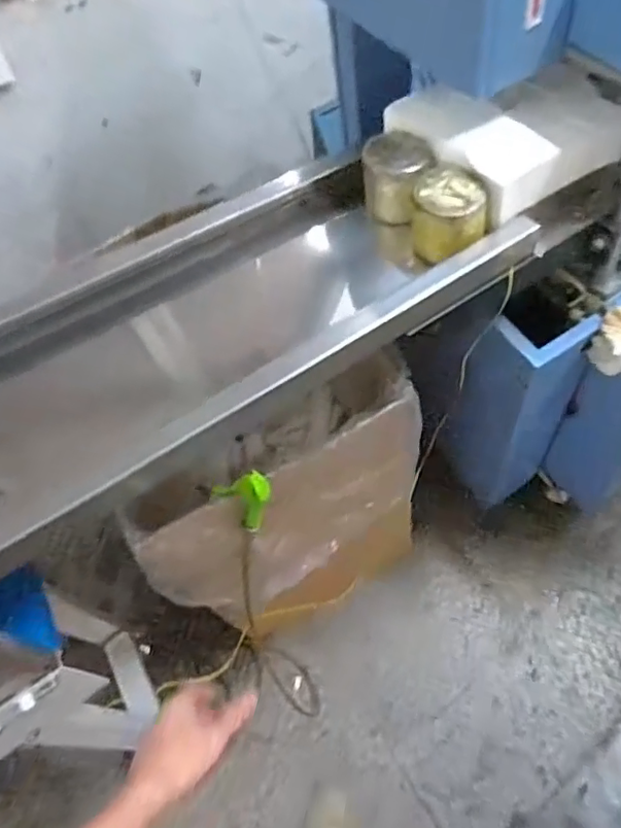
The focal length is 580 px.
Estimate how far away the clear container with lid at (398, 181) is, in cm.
83.2
